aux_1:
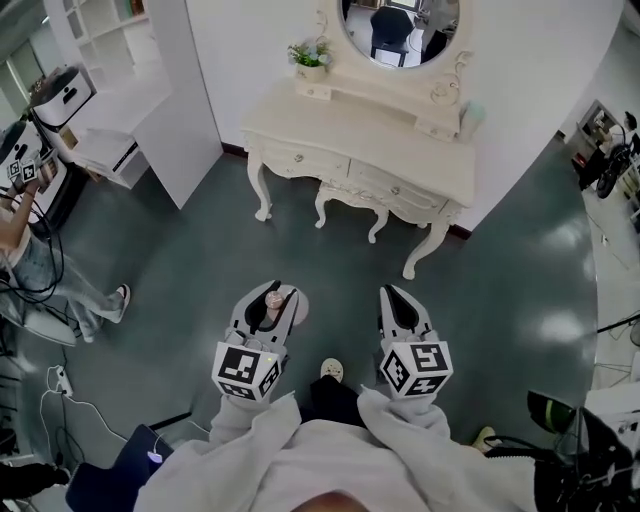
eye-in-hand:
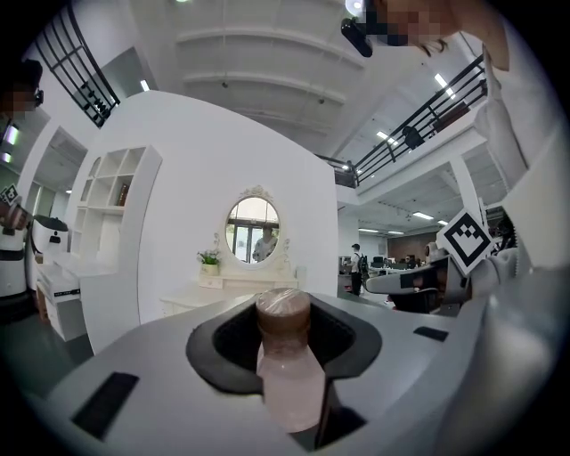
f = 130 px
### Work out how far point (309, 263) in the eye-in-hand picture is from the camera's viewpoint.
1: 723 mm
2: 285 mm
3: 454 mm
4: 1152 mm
4

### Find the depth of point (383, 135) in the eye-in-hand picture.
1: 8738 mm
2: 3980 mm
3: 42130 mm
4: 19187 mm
2

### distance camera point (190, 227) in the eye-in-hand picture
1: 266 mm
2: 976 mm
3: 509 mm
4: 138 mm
2

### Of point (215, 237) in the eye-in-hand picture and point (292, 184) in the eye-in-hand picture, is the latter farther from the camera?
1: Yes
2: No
1

